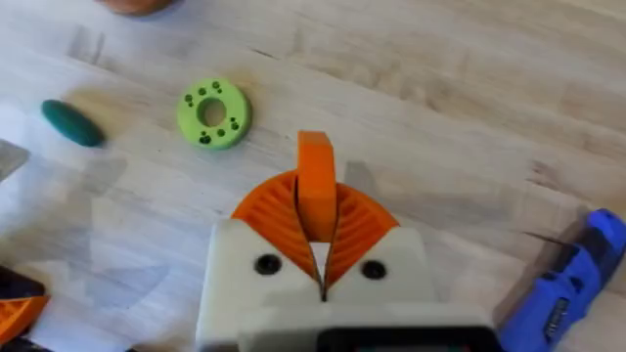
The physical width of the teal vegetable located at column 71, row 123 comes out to 3.8 cm.
